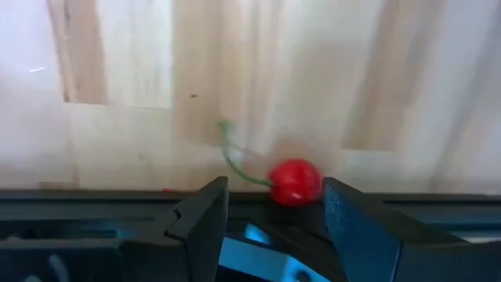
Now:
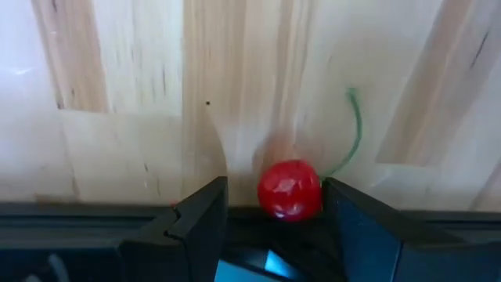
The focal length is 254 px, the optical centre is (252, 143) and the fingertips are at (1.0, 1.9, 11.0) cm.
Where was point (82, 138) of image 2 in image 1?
[85, 129]
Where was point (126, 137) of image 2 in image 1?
[123, 128]
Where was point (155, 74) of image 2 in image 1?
[148, 70]
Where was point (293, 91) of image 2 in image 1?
[266, 85]
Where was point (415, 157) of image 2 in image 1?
[374, 144]
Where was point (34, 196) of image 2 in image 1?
[38, 183]
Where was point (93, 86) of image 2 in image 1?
[96, 82]
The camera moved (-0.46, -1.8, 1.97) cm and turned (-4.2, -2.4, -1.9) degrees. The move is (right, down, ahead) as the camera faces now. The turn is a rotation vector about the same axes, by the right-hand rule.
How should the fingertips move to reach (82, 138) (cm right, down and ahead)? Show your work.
Match in image 1: (85, 129)
Lens distortion: small
With the camera's turn undone = (85, 129) rotated by (4.2, 2.4, 1.9) degrees = (100, 106)
Disparity in y = 106 - 138 = -32 px
Pixels from centre = 106 - 143 = -37 px
Depth = (focal length * move down - pixels from centre * move ahead) / disparity = (254 * (-1.8) - (-37) * 1.97) / (-32) = (-457.2 - (-72.89)) / (-32) = -384.31 / (-32) = 12.0 cm
Right of the camera = (x - centre x) * depth / focal length = (82 - 252) * 12.0 / 254 = -8.0 cm
Down from the camera = (y - centre y) * depth / focal length = (138 - 143) * 12.0 / 254 = -0.2 cm
From the fingertips = (right, down, depth) - fingertips = (-8.0, -0.2, 12.0) - (1.0, 1.9, 11.0) = (-9.0, -2.1, 1.0) cm
Is that point where the fingertips would close? no
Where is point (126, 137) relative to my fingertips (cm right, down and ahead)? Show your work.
Match in image 1: (123, 128)
Lens distortion: small
With the camera's turn undone = (123, 128) rotated by (4.2, 2.4, 1.9) degrees = (136, 106)
Disparity in y = 106 - 137 = -31 px
Pixels from centre = 106 - 143 = -37 px
Depth = (focal length * move down - pixels from centre * move ahead) / disparity = (254 * (-1.8) - (-37) * 1.97) / (-31) = (-457.2 - (-72.89)) / (-31) = -384.31 / (-31) = 12.4 cm
Right of the camera = (x - centre x) * depth / focal length = (126 - 252) * 12.4 / 254 = -6.2 cm
Down from the camera = (y - centre y) * depth / focal length = (137 - 143) * 12.4 / 254 = -0.3 cm
From the fingertips = (right, down, depth) - fingertips = (-6.2, -0.3, 12.4) - (1.0, 1.9, 11.0) = (-7.2, -2.2, 1.4) cm
Is that point where the fingertips would close? no
